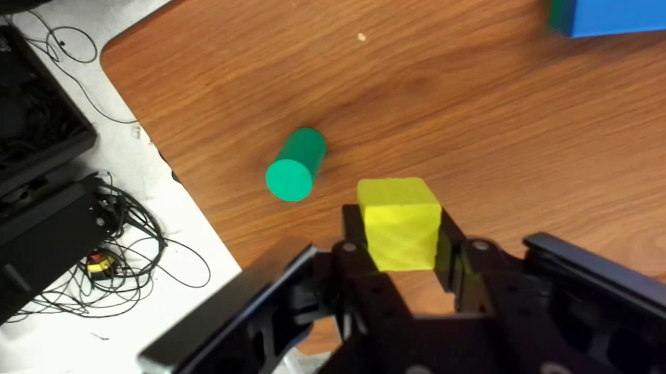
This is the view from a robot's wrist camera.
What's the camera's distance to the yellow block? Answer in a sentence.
The yellow block sits about 150 millimeters away.
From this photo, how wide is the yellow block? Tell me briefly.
Looks like 30 millimeters.
